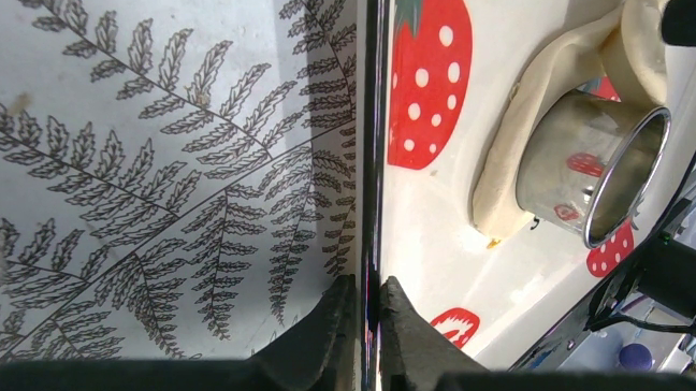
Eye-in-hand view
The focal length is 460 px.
Query: If I wanted my jaws lined up with the dough at [559, 72], how far would I slide sideways?
A) right: 0.071 m
B) left: 0.071 m
Result: A
Query: How far off is the dough at [559, 72] from whoever took this picture?
A) 0.113 m
B) 0.168 m
C) 0.251 m
Result: B
